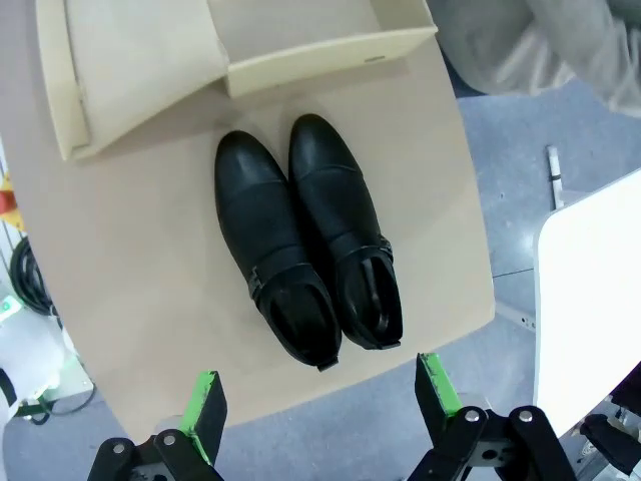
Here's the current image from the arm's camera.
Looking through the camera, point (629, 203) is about 22.3 in away.
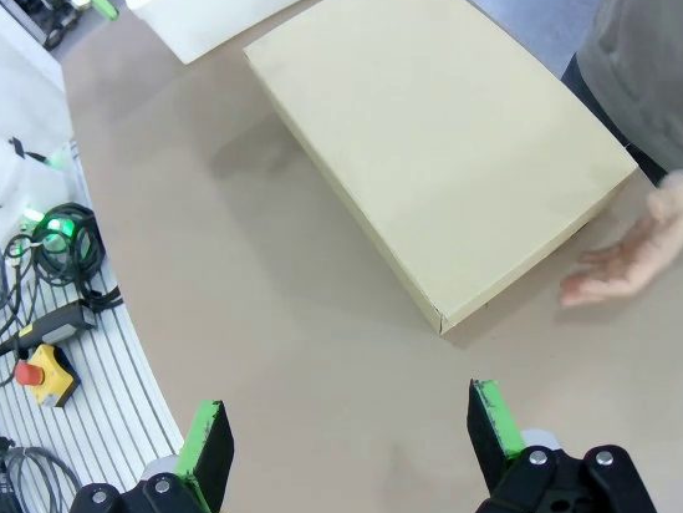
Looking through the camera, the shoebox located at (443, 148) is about 14.1 in away.
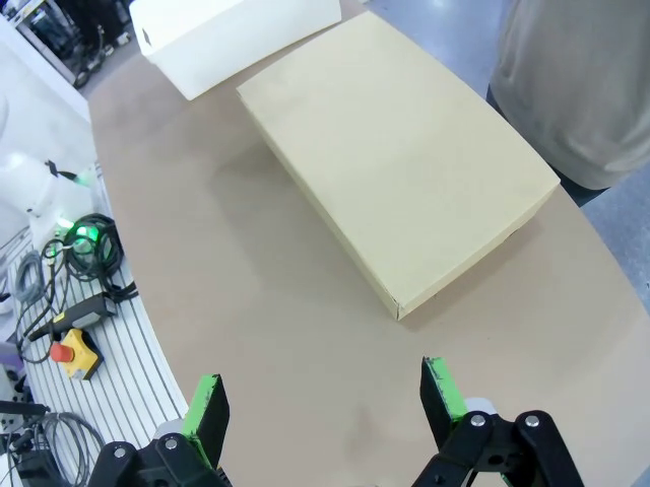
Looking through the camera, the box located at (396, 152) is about 14.4 in away.
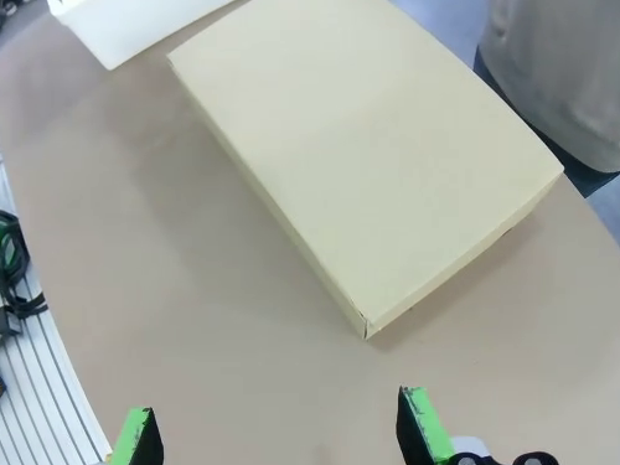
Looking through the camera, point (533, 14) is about 18.9 in away.
